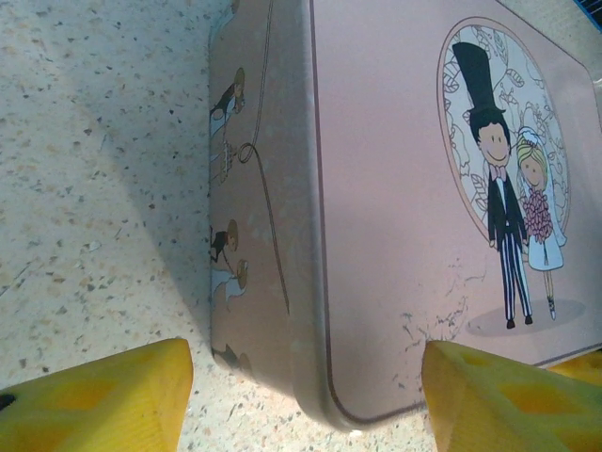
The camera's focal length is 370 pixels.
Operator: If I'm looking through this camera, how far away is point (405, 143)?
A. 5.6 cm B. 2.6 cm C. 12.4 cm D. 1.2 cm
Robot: C
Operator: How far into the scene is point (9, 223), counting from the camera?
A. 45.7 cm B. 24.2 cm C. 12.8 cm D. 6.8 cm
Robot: C
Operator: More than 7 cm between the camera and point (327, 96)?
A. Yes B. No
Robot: A
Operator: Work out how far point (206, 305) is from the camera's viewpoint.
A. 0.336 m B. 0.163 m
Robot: B
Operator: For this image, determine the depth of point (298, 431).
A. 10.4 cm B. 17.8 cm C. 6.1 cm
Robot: B
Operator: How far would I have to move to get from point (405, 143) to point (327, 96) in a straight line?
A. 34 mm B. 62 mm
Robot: A
